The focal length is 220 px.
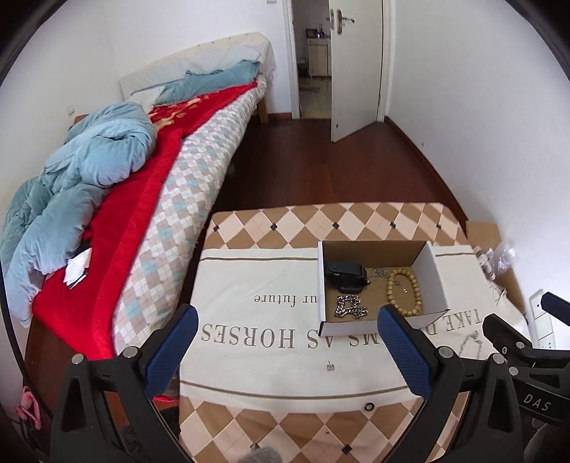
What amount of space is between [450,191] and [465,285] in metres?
1.058

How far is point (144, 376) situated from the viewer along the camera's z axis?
0.178ft

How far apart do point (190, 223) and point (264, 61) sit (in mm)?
1754

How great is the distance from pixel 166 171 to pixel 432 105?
62.32 inches

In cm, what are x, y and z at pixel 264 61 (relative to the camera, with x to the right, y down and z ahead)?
(-19.2, -153.0, 137.8)

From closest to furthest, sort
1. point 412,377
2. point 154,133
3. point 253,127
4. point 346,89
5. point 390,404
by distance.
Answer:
1. point 412,377
2. point 390,404
3. point 154,133
4. point 346,89
5. point 253,127

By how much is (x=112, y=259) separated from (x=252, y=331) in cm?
31.8

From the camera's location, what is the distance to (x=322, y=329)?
26.2 centimetres

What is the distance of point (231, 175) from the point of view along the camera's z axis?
4.457 feet

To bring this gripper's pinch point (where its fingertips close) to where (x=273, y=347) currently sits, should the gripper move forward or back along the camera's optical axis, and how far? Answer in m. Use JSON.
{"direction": "forward", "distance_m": 0.158}

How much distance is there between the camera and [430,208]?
440mm

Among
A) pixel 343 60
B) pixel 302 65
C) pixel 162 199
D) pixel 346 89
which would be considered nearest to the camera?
pixel 162 199

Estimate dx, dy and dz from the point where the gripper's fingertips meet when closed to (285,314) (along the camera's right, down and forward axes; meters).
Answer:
(-0.001, 0.075, 0.188)

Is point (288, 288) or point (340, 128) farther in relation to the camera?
point (340, 128)

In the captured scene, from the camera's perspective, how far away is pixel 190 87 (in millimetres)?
1296

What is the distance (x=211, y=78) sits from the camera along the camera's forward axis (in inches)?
50.94

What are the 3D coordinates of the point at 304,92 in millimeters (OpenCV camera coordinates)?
(253, -2179, 2659)

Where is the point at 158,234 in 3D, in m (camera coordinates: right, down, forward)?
(-0.280, -0.015, 0.420)

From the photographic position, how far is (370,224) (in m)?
0.418

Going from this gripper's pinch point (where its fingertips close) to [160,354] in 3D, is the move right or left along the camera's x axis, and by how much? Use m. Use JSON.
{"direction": "left", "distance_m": 0.049}

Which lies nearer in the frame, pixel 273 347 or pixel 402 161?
pixel 273 347

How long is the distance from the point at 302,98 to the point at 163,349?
9.991ft

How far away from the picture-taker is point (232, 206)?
1.163 metres

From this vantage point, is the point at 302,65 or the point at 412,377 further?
the point at 302,65

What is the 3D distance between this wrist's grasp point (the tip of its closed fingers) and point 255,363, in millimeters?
204

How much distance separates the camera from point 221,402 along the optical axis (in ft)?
0.773

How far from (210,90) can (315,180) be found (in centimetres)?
105.9
